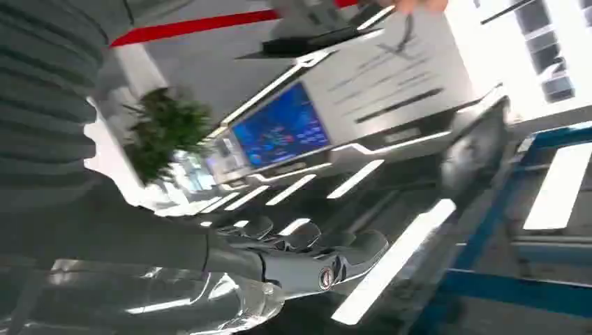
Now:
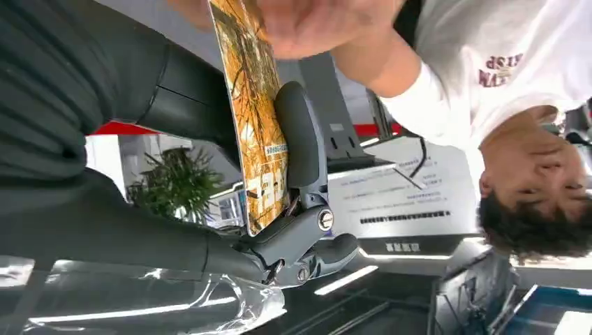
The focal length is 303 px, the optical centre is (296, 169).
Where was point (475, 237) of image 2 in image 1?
[469, 106]
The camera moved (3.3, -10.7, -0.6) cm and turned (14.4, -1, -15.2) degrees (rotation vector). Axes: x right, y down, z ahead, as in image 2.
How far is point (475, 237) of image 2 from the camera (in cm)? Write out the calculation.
Match in image 1: (469, 106)
Lens distortion: small
With the camera's turn undone = (469, 106) rotated by (-14.4, 1, 15.2) degrees = (476, 230)
Parallax in y = 230 - 237 = -7 px, too small to triangulate
Depth by eye ≈ 425.6 cm
